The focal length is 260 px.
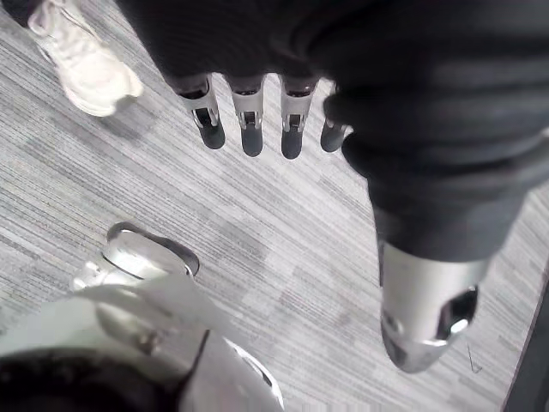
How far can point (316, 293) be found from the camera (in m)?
0.614

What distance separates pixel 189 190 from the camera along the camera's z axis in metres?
0.560

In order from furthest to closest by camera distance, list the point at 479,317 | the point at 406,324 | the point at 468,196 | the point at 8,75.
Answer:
the point at 479,317 → the point at 8,75 → the point at 406,324 → the point at 468,196

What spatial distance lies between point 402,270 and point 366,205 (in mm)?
642

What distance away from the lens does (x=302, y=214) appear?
630 millimetres

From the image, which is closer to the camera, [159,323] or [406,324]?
[406,324]

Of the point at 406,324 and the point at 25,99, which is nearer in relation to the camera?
the point at 406,324

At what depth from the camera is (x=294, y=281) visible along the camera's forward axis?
1.962ft

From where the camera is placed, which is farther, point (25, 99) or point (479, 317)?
point (479, 317)

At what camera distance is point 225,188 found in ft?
1.933

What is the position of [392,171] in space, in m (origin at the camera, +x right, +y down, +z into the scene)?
(0.027, -0.010, 0.065)

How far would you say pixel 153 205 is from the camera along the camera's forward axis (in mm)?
535

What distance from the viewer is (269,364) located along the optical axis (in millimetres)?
572

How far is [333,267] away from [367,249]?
0.111m

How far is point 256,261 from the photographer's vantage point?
0.597 meters

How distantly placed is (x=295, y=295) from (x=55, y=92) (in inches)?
24.78

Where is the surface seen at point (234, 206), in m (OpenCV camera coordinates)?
(-0.110, -0.017, 0.594)

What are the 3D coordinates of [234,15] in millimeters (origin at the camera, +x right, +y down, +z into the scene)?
(-13, -51, 68)

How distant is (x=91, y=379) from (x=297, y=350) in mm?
567

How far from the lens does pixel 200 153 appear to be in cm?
57.4

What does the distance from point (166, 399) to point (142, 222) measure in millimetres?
496

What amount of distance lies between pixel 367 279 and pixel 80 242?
63.5 centimetres

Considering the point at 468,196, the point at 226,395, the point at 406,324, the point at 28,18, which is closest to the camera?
the point at 468,196
